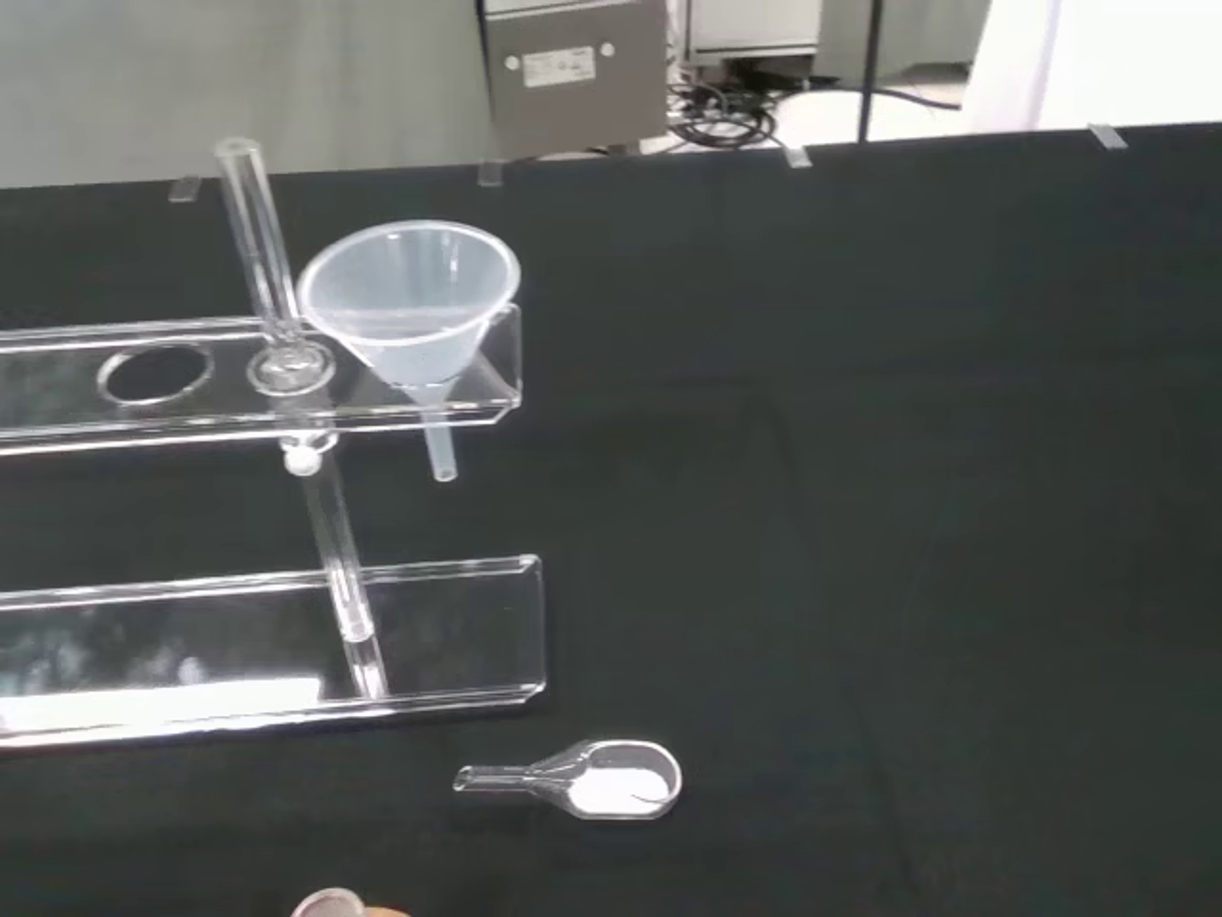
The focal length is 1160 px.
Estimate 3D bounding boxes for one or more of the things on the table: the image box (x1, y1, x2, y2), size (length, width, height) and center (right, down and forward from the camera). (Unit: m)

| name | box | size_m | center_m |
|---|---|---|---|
| clear glass scoop | [454, 739, 682, 820] | [0.106, 0.032, 0.016] | [-0.020, 0.154, 0.550] |

